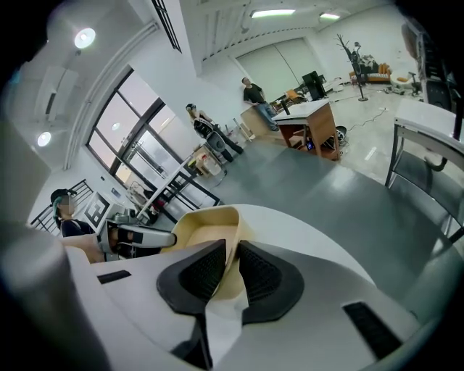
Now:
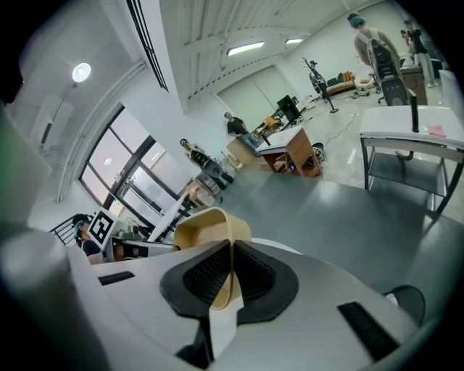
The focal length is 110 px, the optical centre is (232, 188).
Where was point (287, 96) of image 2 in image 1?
[314, 72]
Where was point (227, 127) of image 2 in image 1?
[243, 93]
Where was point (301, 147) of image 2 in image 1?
[324, 124]
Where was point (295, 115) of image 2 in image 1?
[320, 94]
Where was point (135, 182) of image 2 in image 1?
[142, 147]
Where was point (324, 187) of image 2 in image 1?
[341, 172]
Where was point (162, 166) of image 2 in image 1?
[170, 131]
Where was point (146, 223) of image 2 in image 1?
[151, 187]
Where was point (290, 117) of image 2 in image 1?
[314, 95]
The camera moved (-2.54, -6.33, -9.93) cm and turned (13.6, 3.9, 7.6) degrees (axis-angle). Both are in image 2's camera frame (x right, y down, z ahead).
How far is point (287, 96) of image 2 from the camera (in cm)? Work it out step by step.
In image 1: (314, 72)
Lens distortion: too large to triangulate
Depth by eye ≈ 325.1 cm
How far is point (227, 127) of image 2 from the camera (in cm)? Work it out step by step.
In image 1: (243, 93)
Lens distortion: too large to triangulate
Depth by eye ≈ 330.1 cm
